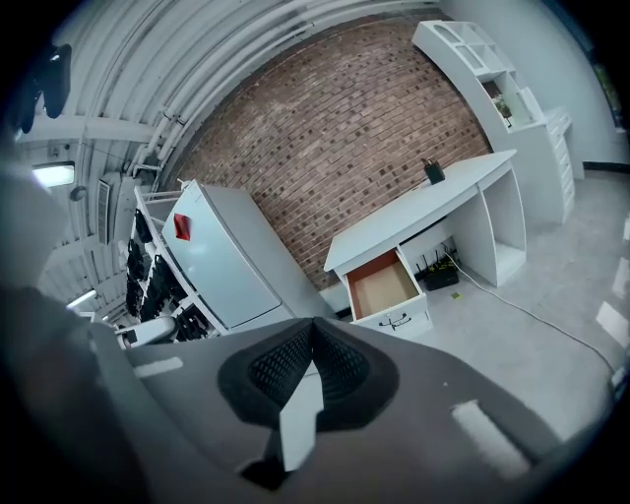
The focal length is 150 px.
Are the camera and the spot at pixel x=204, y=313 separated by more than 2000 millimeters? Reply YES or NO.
NO
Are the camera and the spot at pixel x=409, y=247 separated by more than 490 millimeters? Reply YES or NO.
YES
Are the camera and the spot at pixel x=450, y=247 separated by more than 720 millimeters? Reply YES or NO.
YES
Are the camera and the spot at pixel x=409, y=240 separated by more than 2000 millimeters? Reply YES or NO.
NO
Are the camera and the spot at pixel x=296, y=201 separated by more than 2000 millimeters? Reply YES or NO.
NO
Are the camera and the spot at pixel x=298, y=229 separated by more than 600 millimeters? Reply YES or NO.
YES
